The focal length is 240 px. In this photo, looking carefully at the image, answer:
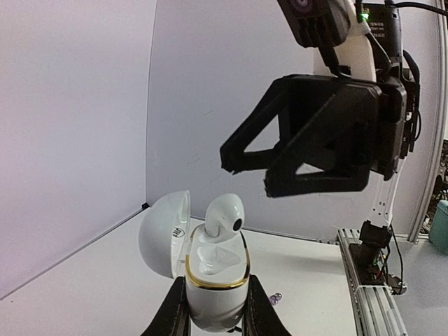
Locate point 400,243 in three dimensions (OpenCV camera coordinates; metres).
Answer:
(0.647, 0.284, 0.638)

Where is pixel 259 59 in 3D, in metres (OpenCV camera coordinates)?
(0.133, -0.332, 0.701)

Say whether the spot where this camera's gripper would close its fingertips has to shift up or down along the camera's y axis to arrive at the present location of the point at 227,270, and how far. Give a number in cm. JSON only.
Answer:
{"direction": "up", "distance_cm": 1.8}

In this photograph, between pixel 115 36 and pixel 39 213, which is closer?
pixel 39 213

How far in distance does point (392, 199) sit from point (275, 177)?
0.514m

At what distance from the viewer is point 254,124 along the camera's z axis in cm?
14.0

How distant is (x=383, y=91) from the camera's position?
11.8 cm

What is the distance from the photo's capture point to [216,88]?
76.0cm

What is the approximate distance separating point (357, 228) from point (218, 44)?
31.36 inches

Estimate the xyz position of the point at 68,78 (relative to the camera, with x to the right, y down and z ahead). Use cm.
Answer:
(-36.7, -21.0, 48.3)

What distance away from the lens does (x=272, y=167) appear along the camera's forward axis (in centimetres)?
10.6

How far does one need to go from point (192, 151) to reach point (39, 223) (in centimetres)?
54.5

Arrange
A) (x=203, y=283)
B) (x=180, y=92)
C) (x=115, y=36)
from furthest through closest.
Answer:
(x=180, y=92) > (x=115, y=36) > (x=203, y=283)

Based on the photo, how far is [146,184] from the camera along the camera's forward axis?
3.011 feet

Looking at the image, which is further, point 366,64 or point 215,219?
point 366,64

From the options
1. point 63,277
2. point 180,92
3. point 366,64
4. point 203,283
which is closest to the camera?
point 203,283

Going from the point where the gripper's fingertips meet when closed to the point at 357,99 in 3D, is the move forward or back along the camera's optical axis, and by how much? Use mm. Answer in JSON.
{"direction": "forward", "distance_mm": 18}

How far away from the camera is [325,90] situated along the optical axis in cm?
13.6

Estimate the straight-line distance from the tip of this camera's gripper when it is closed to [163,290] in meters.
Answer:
0.456

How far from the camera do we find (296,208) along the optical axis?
76.9 centimetres

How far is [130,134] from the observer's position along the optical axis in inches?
30.51

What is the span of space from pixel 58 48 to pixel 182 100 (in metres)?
0.454

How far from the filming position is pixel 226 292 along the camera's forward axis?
6.5 centimetres

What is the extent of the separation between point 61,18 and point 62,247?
0.586 meters

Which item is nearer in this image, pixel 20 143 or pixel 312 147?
pixel 312 147

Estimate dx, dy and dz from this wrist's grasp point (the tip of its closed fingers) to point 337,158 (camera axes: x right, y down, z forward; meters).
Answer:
(0.075, -0.057, 0.043)

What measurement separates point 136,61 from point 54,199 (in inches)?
20.18
